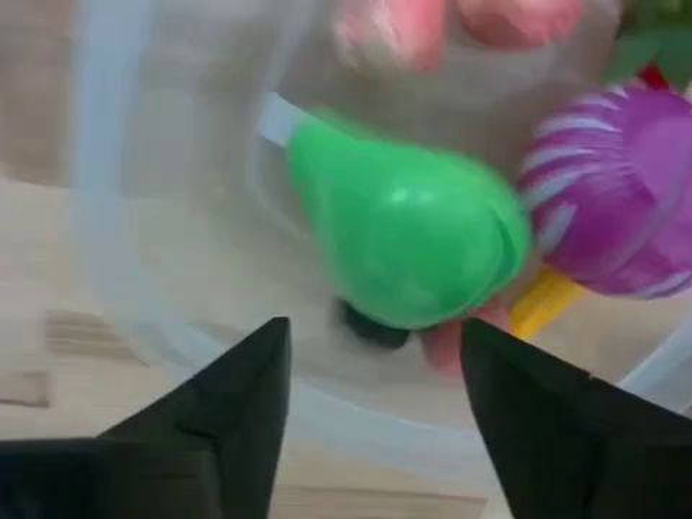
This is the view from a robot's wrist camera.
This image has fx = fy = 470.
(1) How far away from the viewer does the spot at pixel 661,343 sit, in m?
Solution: Looks like 0.185 metres.
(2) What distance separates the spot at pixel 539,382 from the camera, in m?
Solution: Approximately 0.074 metres.
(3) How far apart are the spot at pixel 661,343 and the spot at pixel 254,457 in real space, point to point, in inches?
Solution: 7.0 inches
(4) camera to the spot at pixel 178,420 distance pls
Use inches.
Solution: Looks like 2.4 inches.
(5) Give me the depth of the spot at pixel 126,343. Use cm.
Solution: 16.8 centimetres, roughly.
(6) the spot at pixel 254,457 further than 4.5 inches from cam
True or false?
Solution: false
